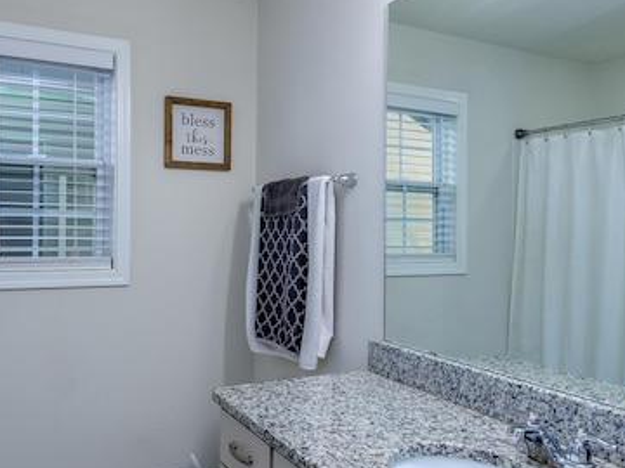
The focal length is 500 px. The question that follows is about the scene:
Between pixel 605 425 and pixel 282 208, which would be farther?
pixel 282 208

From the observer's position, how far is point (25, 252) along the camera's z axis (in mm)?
1818

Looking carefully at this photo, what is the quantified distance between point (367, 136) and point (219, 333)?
1.13 meters

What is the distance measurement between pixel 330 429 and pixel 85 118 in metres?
1.55

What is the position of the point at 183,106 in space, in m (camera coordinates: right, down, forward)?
(-0.58, -0.56, 2.12)

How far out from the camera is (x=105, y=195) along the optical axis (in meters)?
1.98

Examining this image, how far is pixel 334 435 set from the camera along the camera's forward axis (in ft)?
3.70

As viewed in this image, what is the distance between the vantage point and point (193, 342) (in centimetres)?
218

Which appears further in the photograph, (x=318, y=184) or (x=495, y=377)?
(x=318, y=184)

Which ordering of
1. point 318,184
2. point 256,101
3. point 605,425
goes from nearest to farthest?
point 605,425
point 318,184
point 256,101

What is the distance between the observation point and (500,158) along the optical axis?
55.0 inches

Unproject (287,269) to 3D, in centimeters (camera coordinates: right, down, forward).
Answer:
(-11, 13, 189)

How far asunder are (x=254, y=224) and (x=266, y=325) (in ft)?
1.38

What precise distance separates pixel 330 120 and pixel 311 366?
2.91 feet

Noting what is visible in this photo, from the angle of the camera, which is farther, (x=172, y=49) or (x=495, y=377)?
(x=172, y=49)

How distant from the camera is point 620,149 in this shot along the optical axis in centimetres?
116

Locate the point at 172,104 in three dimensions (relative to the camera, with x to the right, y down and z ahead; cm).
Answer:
(-62, -56, 209)

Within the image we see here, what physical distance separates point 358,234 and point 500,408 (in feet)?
2.21

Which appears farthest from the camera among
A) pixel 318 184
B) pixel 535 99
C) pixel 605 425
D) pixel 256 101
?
pixel 256 101

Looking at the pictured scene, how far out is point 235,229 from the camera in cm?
228

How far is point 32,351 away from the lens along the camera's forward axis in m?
1.81

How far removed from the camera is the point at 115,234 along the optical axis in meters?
1.98

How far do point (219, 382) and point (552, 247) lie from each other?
1531mm
